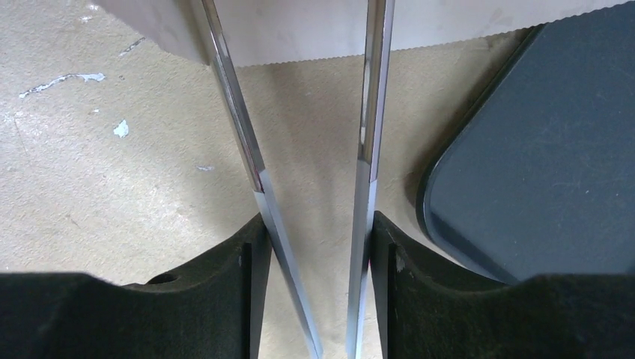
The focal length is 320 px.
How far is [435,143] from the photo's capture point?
0.605ft

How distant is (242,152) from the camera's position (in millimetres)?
137

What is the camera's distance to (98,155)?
13.4 cm

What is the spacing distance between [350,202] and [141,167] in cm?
10.5

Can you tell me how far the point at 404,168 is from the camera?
18.4cm

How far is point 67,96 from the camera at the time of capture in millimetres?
124

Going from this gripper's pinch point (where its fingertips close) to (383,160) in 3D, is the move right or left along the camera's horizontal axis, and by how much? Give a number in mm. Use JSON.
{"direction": "right", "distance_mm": 34}

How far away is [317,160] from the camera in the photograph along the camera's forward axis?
166 mm

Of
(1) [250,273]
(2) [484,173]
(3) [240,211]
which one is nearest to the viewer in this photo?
(1) [250,273]

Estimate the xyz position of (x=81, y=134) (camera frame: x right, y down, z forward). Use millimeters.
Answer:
(-98, -20, 130)

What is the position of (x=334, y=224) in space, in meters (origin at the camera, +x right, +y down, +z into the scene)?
(0.006, 0.023, 0.183)

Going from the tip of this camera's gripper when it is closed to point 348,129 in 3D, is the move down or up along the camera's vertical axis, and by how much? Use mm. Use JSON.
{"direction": "up", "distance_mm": 44}

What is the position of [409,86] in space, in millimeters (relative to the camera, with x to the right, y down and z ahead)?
(45, -51, 167)

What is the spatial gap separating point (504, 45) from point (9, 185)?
243 millimetres

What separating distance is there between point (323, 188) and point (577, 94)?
0.579ft

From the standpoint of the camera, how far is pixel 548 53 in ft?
0.611

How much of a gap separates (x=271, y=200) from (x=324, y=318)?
9.7 centimetres

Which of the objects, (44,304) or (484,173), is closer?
(44,304)

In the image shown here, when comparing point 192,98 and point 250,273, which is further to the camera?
point 192,98

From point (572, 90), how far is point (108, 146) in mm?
261

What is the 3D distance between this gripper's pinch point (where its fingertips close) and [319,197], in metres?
0.026

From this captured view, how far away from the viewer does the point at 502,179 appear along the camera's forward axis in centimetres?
20.9

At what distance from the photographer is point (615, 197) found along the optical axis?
0.836 feet

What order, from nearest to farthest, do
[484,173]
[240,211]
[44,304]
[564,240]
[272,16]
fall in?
1. [44,304]
2. [272,16]
3. [240,211]
4. [484,173]
5. [564,240]

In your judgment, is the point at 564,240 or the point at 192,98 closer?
the point at 192,98

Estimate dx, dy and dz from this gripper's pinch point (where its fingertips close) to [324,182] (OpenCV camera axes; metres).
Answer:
(0.002, -0.017, 0.022)

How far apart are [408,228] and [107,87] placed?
0.558 feet
